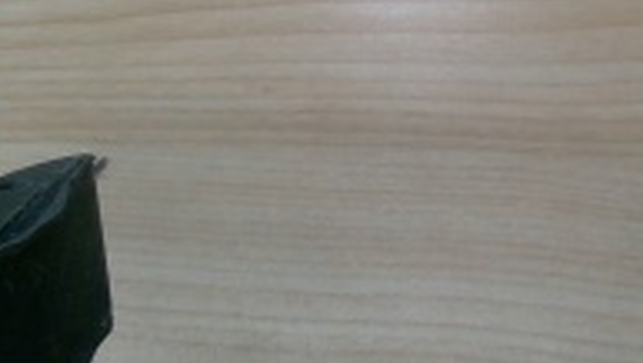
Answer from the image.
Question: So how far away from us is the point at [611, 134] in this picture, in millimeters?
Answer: Close to 138 mm.

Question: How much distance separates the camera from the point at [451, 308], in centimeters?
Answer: 11.9 cm, roughly.

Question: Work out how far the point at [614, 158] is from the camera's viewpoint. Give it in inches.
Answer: 5.3 in, roughly.

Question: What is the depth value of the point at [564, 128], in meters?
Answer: It's about 0.139 m away.

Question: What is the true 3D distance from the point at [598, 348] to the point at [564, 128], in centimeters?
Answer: I'd say 4.5 cm.

